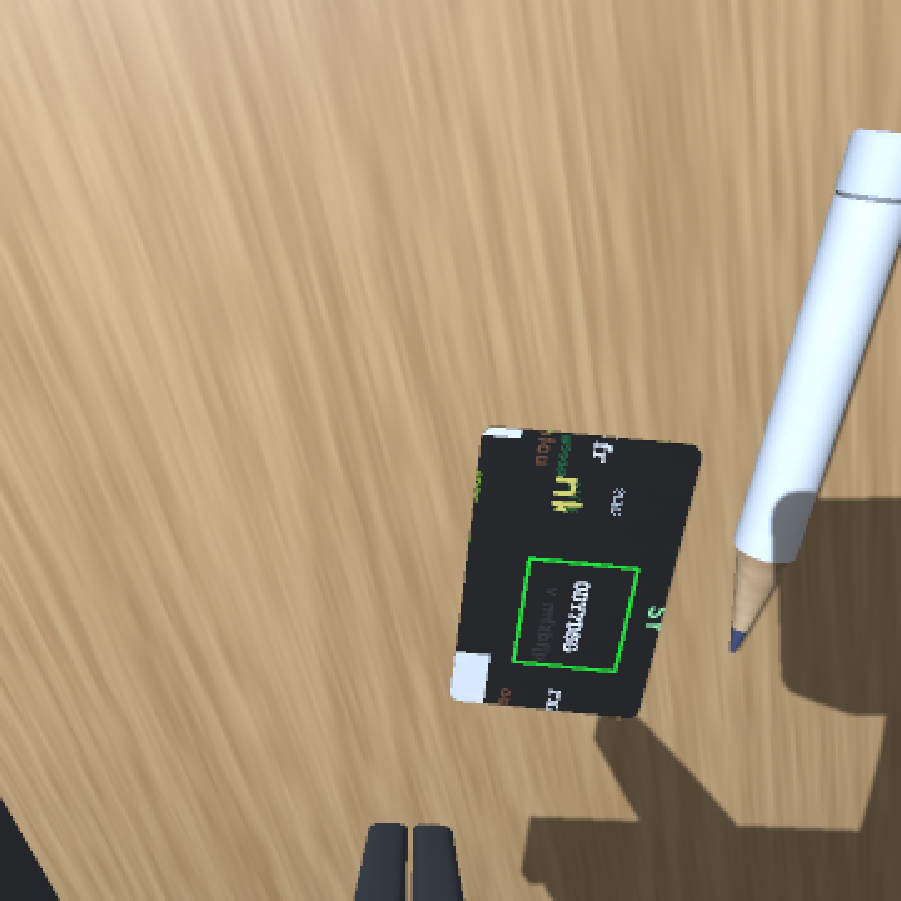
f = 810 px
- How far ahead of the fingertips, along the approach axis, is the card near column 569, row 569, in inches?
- 4.0 in more.
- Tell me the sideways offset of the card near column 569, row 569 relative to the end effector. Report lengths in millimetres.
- Close to 40 mm right.
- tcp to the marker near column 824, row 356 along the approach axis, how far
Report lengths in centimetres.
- Close to 9.2 cm.
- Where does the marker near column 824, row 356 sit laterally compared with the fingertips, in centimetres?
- It's 8.6 cm right.
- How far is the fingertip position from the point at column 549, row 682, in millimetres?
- It's 126 mm.
